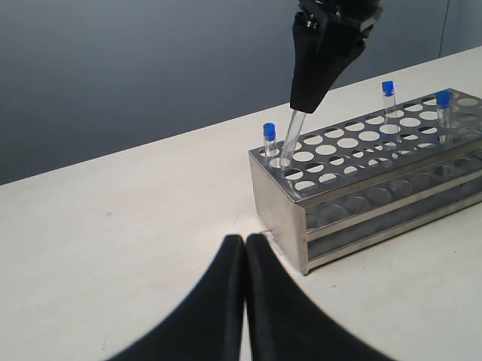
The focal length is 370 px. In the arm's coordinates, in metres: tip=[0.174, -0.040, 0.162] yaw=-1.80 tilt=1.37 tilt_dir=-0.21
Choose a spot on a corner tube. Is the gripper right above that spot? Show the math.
Corner tube: pixel (269, 145)
Spot straight below the gripper: below the picture
Gap right in the picture ≈ 0.017 m
Gap up in the picture ≈ 0.252 m
Picture right, in the arm's axes = (cos(yaw), sin(yaw)) = (cos(-1.80), sin(-1.80)) = (-0.227, -0.974)
Picture up, in the arm's axes = (-sin(yaw), cos(yaw)) = (0.974, -0.227)
Move = gap right × picture right + gap up × picture up = 0.017 × (-0.227, -0.974) + 0.252 × (0.974, -0.227) = (0.242, -0.074) m
New position = tip + move = (0.174, -0.040) + (0.242, -0.074) = (0.416, -0.114) m
Distance to move = √(0.242² + (-0.074)²) = 0.253 m
Lined up (within 0.02 m)? 0.253 ≥ 0.02, so no
